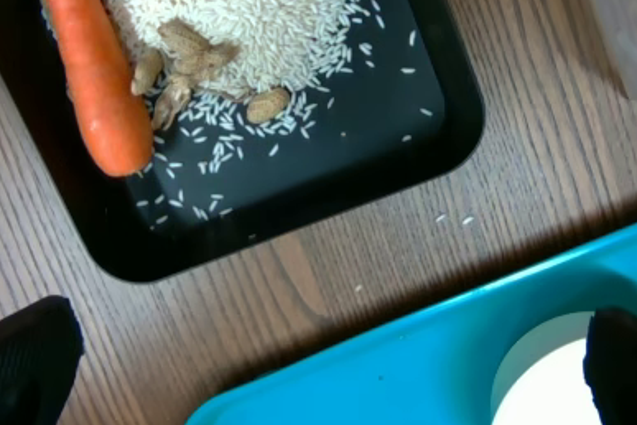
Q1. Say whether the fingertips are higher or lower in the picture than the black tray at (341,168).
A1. Lower

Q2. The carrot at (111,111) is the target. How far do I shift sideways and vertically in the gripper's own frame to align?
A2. 10.0 cm to the left, then 2.2 cm down

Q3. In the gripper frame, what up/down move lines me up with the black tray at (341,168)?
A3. 5.9 cm down

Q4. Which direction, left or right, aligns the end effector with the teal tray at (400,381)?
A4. Right

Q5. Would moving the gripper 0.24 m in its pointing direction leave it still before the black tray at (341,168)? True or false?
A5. False

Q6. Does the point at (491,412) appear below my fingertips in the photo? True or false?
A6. True

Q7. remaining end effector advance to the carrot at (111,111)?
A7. Around 14.9 cm

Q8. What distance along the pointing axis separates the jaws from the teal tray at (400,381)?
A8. Around 12.8 cm

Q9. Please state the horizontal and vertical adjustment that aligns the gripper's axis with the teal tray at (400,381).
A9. 3.6 cm to the right, then 17.0 cm down

